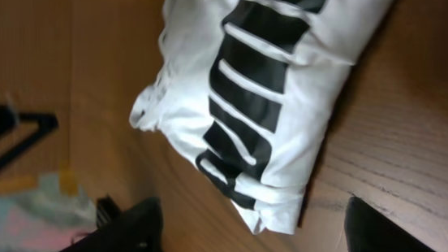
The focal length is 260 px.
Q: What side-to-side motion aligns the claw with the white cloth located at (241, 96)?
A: left 0.010 m
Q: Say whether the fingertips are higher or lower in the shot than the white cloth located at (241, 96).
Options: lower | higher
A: lower
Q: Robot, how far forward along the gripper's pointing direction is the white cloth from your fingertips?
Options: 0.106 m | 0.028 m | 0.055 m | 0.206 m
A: 0.106 m
